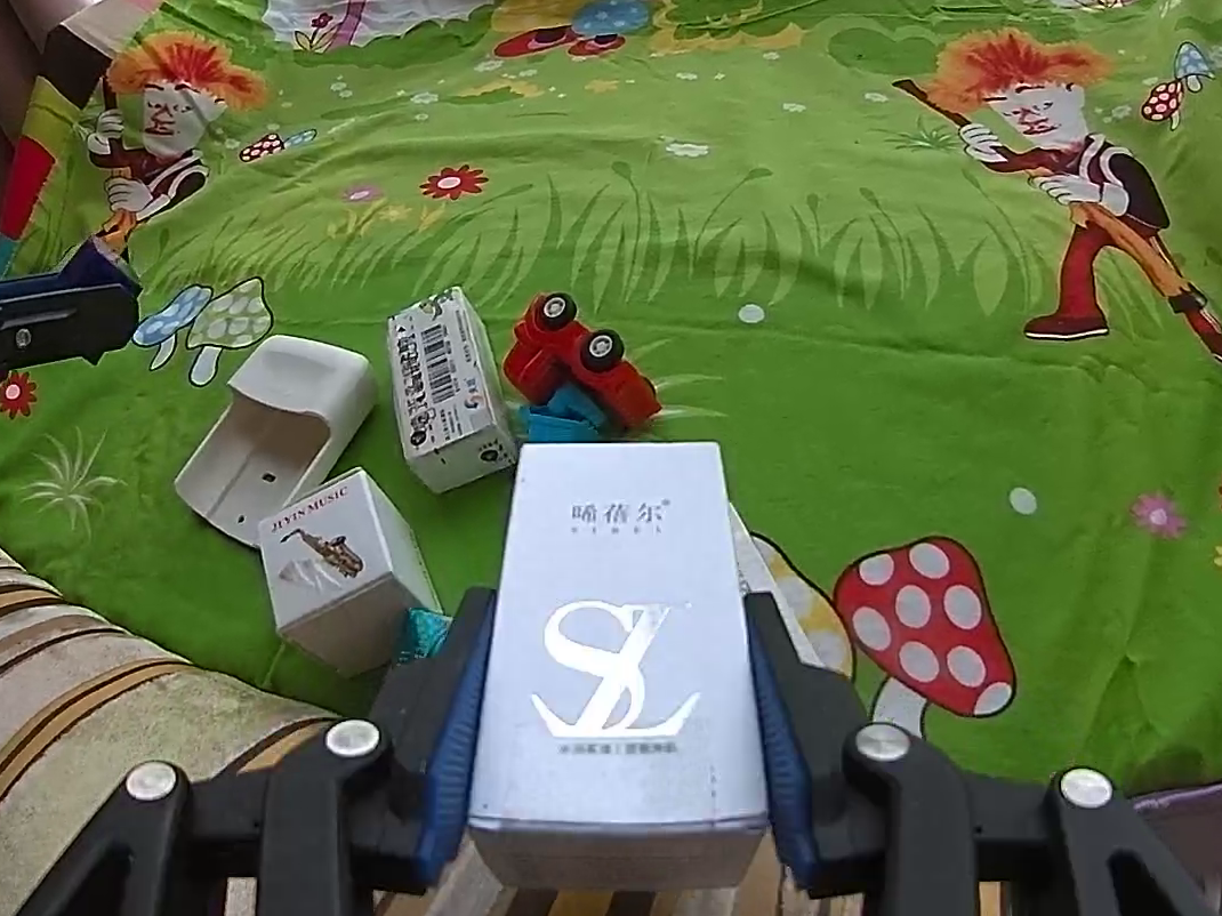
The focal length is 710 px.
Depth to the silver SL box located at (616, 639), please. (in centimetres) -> about 10.7 cm
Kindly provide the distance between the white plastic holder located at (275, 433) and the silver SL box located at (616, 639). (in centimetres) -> about 20.6 cm
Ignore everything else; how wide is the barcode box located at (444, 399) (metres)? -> about 0.038 m
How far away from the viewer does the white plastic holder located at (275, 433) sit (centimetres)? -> about 25.8 cm
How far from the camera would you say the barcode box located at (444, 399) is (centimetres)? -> about 23.3 cm
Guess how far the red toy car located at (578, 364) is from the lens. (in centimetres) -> about 22.6 cm
